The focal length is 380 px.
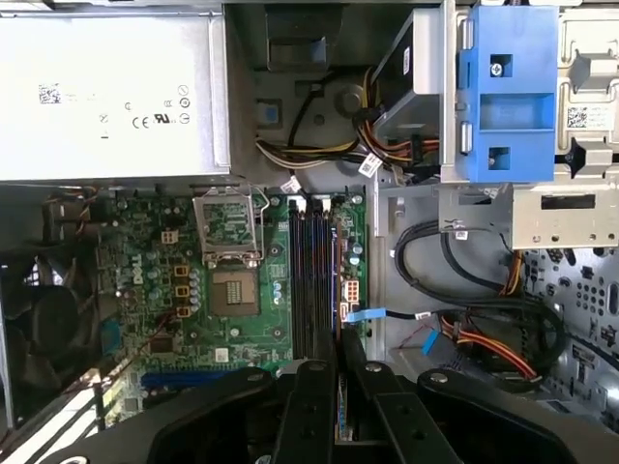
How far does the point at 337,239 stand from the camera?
33.6cm

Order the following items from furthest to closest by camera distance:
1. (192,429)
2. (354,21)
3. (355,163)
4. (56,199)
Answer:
(355,163), (56,199), (354,21), (192,429)

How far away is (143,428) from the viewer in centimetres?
8.3

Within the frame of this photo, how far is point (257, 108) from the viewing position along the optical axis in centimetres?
33.2

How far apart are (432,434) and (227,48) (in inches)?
7.29

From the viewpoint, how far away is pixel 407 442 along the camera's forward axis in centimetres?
7.6

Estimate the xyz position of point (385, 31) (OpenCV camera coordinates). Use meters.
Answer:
(0.044, -0.119, 0.221)

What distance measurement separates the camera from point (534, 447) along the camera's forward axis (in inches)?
3.29

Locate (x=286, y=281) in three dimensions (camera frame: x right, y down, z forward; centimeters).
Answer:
(-2.1, 4.0, 34.1)

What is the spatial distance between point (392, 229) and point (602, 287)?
161 millimetres

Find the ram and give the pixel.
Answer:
[338, 290]

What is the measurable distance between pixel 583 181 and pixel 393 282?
191 millimetres

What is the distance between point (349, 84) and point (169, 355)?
290 millimetres

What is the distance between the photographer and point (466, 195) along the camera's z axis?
0.295 m

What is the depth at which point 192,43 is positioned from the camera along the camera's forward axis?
183 mm

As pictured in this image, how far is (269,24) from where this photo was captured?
0.602 feet

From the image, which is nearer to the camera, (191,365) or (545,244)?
(545,244)

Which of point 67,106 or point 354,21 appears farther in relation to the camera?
point 354,21
